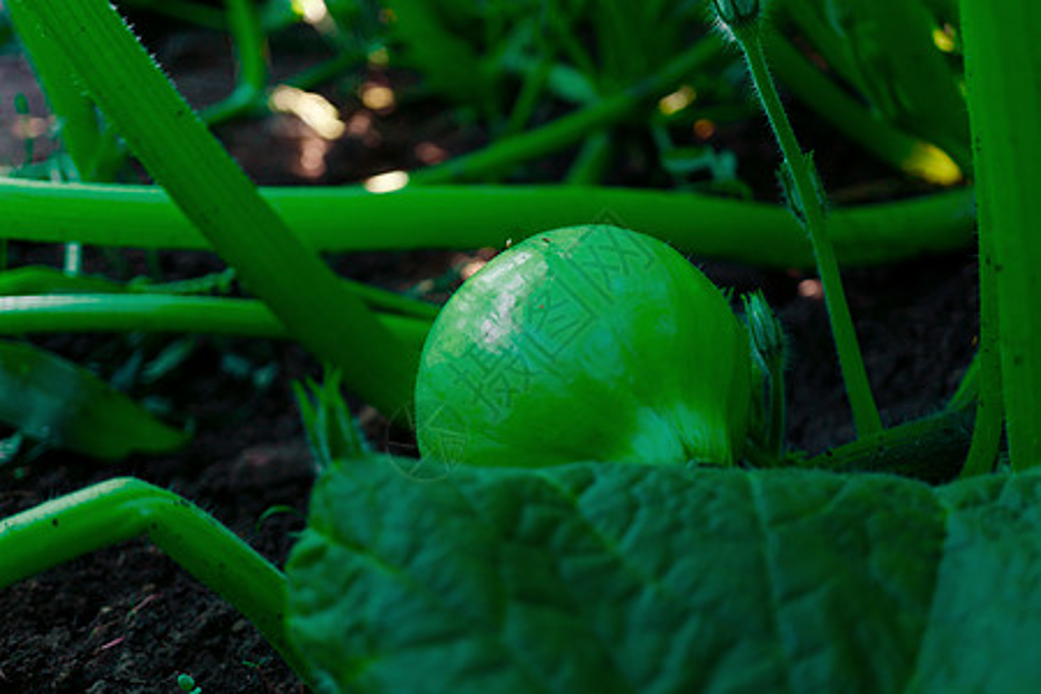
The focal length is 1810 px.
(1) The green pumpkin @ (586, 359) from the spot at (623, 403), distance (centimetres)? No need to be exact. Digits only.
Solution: 2
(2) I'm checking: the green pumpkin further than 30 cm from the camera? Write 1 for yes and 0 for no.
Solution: 1
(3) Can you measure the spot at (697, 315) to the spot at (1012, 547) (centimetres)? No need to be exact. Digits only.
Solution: 14
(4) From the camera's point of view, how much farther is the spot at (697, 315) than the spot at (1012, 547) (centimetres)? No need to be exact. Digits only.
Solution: 10
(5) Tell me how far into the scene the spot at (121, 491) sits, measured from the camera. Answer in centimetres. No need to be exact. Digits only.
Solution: 62
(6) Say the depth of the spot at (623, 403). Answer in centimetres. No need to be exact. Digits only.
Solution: 59
